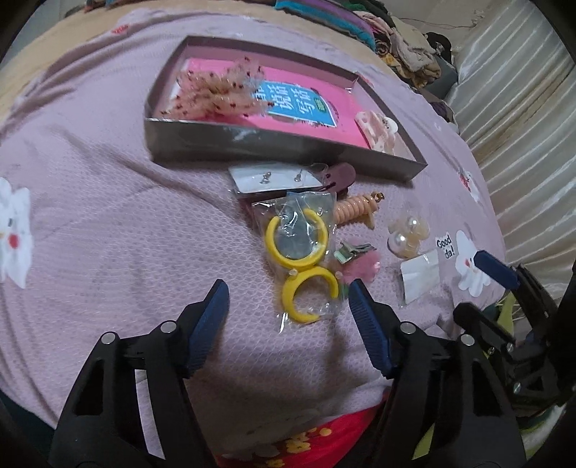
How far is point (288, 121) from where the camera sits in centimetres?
21.7

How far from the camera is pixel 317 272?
13.0 centimetres

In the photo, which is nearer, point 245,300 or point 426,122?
point 245,300

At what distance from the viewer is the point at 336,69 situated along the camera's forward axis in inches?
11.94

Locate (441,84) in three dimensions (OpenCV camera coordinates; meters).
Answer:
(1.328, -1.254, 1.250)

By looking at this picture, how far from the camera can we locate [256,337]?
0.120 meters

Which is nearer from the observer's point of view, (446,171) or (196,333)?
(196,333)

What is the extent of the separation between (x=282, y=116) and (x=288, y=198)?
5.31 inches

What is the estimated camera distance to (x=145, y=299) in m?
0.104

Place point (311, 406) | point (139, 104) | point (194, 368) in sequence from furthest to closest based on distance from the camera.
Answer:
point (139, 104) → point (311, 406) → point (194, 368)

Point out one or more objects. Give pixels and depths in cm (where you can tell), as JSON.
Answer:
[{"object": "curtain", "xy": [522, 108]}, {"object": "dotted bow", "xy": [212, 92], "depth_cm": 16.3}, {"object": "orange spiral hair tie", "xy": [355, 209]}, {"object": "beige clip", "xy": [376, 128], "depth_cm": 24.3}, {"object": "pink fluffy clip", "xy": [360, 265], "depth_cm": 14.1}, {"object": "earring card", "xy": [277, 178], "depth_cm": 15.6}]

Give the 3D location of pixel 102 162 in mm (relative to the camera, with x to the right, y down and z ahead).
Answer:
(-142, -51, 120)

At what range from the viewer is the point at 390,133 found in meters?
0.237

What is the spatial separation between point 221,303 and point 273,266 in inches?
1.85

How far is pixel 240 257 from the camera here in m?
0.140

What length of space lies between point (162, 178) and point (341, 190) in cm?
14.6

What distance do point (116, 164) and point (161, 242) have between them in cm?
7.6

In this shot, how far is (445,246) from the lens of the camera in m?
0.239
